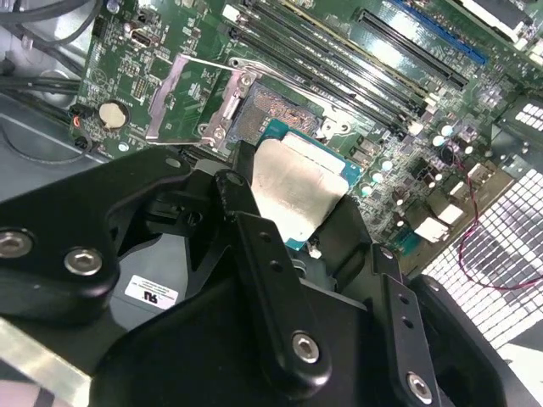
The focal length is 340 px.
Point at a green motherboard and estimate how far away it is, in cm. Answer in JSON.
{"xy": [402, 85], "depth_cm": 24.1}
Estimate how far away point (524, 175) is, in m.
0.233
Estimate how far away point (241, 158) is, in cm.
13.6
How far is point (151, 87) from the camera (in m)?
0.251
